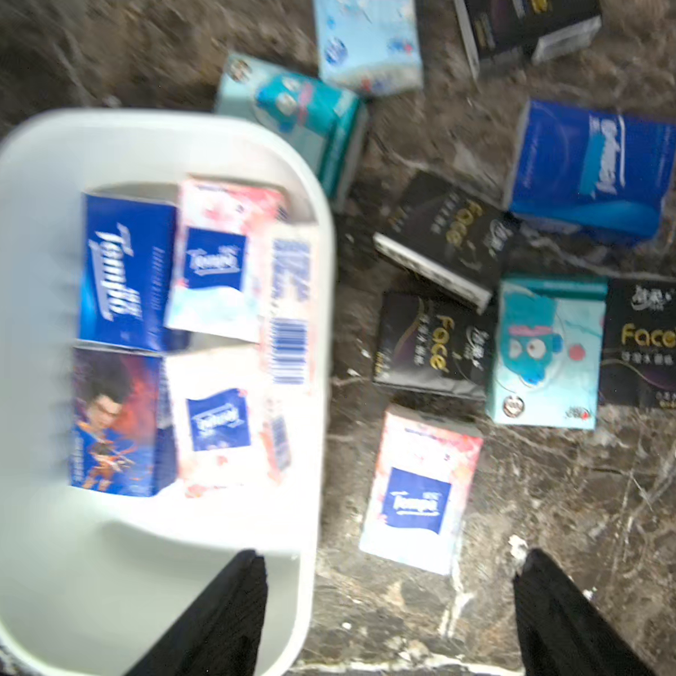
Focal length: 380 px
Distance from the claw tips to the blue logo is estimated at 10.9 centimetres.
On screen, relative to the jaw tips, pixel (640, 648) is lower.
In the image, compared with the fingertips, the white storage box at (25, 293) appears higher.
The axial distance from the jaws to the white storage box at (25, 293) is 11.4 centimetres.
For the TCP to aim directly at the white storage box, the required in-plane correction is 17.9 centimetres to the left and 2.6 centimetres up.
